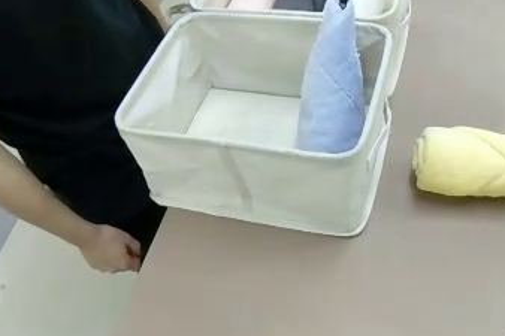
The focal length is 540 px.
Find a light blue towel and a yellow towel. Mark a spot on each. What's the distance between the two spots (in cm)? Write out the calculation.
Light blue towel: at (333, 84), depth ≈ 58.4 cm
Yellow towel: at (456, 162), depth ≈ 59.1 cm
Gap in the image plane ≈ 16.3 cm
Depth gap = 59.1 − 58.4 = 0.7 cm
Total distance = √(gap in the image plane² + depth gap²) = √(16.3² + 0.7²) = 16.3 cm
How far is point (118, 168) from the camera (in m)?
0.83
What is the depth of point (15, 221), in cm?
183.4
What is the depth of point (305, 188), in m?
0.57
